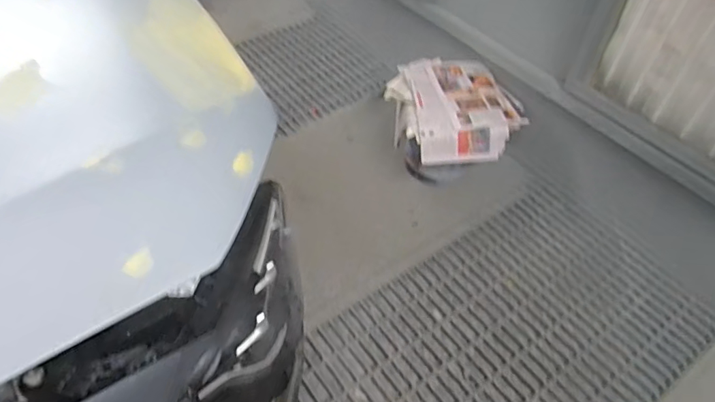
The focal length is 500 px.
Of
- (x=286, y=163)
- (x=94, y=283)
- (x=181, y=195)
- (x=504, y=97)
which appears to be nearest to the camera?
(x=94, y=283)

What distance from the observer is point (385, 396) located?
1366 millimetres

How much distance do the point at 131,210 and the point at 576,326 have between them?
133.2cm

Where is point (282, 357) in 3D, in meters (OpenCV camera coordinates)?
(-0.122, 0.256, 0.826)

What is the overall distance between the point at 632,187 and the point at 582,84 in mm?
367

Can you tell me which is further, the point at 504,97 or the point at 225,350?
the point at 504,97

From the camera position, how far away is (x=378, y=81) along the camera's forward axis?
216.5cm

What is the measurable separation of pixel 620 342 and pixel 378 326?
2.261 feet

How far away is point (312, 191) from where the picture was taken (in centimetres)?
182.3

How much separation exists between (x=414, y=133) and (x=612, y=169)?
25.18 inches

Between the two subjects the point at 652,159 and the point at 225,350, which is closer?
the point at 225,350

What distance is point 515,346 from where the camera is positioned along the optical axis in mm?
1462

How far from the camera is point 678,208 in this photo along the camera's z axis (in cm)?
148.9

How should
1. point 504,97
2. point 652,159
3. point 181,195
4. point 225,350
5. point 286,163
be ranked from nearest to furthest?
point 181,195, point 225,350, point 652,159, point 504,97, point 286,163

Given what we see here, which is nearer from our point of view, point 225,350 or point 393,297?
point 225,350

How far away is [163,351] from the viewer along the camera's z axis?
661mm

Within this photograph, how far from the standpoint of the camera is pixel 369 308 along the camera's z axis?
1529 millimetres

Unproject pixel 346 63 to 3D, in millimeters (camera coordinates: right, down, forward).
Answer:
(-51, -632, 2308)

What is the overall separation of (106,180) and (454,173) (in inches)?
53.35

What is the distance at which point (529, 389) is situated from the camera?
54.09 inches

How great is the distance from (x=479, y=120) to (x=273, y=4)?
1.507 meters

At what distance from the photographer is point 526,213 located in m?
1.744

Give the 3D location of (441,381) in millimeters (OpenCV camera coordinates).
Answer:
(233, 502, 1399)
